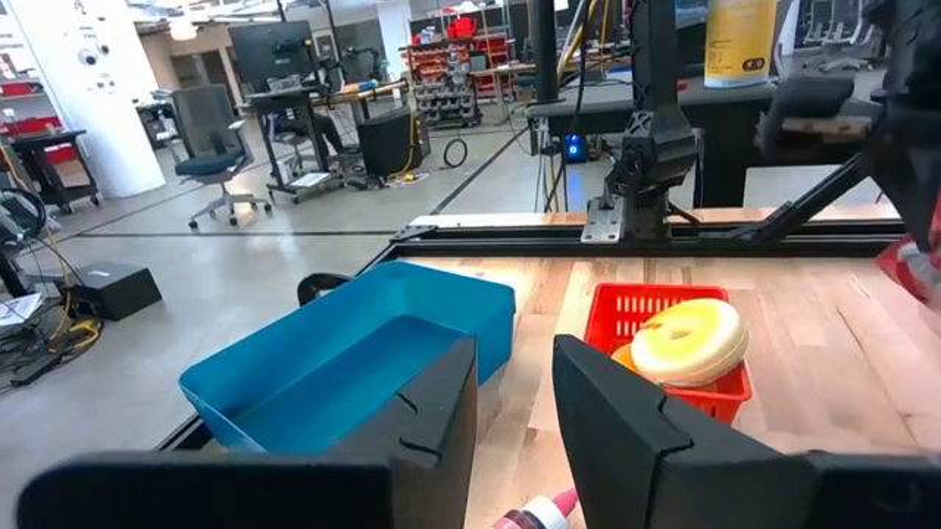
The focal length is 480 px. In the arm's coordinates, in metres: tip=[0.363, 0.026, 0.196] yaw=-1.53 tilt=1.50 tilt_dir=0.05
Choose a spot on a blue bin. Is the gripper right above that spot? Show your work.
Blue bin: pixel (347, 360)
Going straight down, the gripper lands: below the image
Gap right in the image ≈ -0.175 m
Gap up in the image ≈ 0.325 m
Image right, in the arm's axes = (cos(yaw), sin(yaw)) = (cos(-1.53), sin(-1.53)) = (0.041, -0.999)
Image up, in the arm's axes = (-sin(yaw), cos(yaw)) = (0.999, 0.041)
Move = gap right × image right + gap up × image up = -0.175 × (0.041, -0.999) + 0.325 × (0.999, 0.041) = (0.318, 0.188) m
New position = tip + move = (0.363, 0.026) + (0.318, 0.188) = (0.681, 0.214) m
Length of the move = √(0.318² + 0.188²) = 0.369 m
Lined up (within 0.02 m)? 0.369 ≥ 0.02, so no
